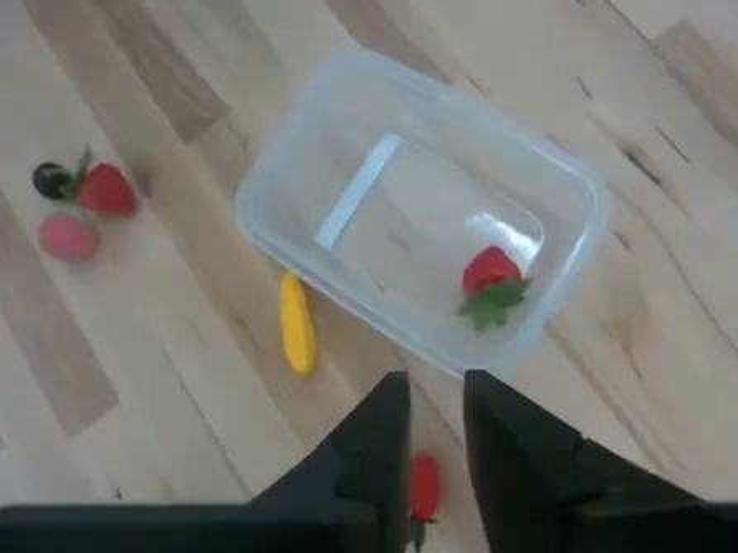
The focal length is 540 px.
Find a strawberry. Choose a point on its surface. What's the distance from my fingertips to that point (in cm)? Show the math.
Where the fingertips would meet: at (437, 389), depth ≈ 10.9 cm
Strawberry: at (426, 487), depth ≈ 30.3 cm
Ahead = object depth − fingertip depth = 30.3 − 10.9 = 19.4 cm
Right of the fingertips ≈ 1.2 cm
Down from the fingertips ≈ 8.8 cm
Distance = √(ahead² + right² + down²) = √(19.4² + 1.2² + 8.8²) = 21.3 cm
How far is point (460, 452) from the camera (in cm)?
30.6
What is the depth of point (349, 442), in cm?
7.3
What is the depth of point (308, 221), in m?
0.339
